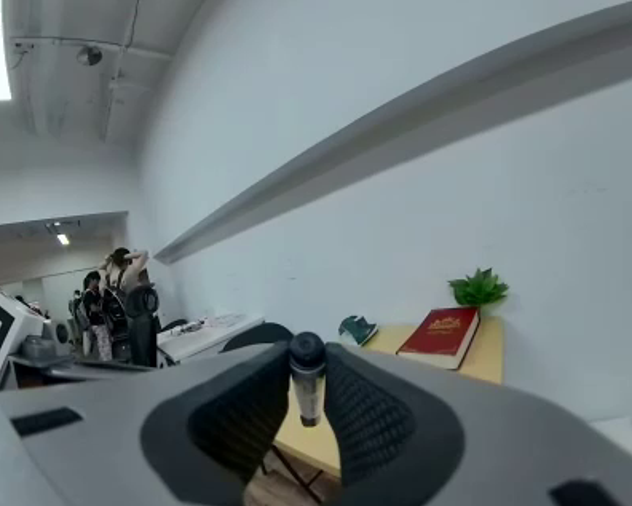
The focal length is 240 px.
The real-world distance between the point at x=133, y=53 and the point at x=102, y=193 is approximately 6.3 ft.
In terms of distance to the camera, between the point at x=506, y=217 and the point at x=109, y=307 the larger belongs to the point at x=109, y=307.
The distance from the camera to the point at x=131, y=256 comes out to 7.1 ft.
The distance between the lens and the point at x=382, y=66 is 2.0 ft.
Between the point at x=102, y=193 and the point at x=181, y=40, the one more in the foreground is the point at x=181, y=40.
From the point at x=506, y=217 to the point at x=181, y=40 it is 8.6 ft.
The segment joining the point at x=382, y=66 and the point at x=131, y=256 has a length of 9.0 ft.
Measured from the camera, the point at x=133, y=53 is 4.4 ft away.
